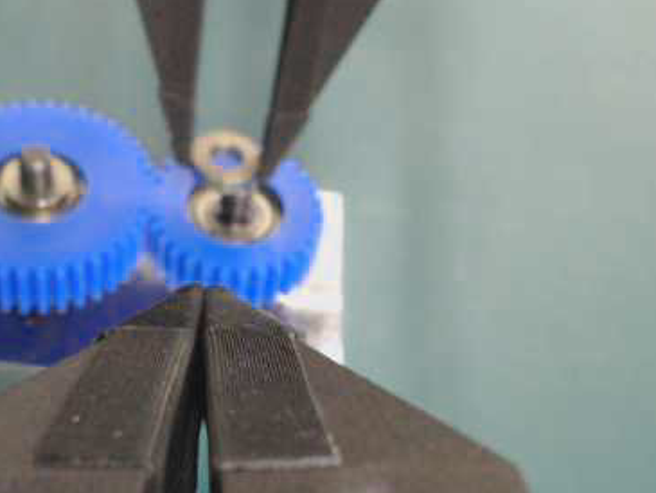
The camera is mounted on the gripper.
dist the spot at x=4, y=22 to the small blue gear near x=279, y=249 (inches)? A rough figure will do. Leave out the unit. 9
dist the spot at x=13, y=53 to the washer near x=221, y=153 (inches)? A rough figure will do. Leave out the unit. 7
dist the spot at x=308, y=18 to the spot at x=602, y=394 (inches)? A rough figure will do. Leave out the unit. 8
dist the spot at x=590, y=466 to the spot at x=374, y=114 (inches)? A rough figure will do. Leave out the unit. 8
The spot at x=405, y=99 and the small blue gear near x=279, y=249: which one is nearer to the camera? small blue gear near x=279, y=249
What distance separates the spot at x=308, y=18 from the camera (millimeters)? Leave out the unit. 323
